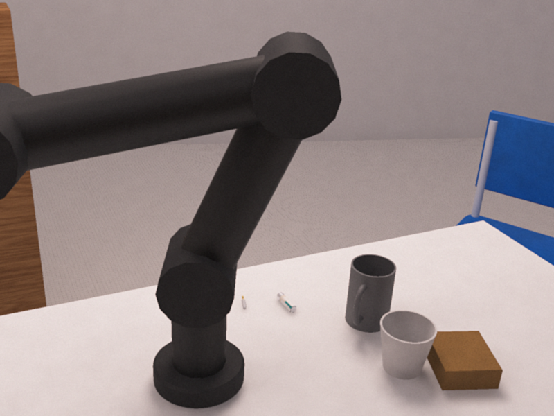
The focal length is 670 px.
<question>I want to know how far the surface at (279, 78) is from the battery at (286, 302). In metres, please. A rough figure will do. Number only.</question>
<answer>0.54</answer>
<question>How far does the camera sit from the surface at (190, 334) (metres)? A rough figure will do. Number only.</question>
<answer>0.95</answer>
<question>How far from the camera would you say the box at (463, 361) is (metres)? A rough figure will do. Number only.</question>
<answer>1.04</answer>
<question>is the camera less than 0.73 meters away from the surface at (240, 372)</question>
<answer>no</answer>
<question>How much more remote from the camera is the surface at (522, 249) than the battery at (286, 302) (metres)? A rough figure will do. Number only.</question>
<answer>0.25</answer>
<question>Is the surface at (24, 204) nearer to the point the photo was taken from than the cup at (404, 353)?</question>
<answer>no</answer>
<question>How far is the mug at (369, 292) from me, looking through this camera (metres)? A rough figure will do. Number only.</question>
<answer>1.12</answer>
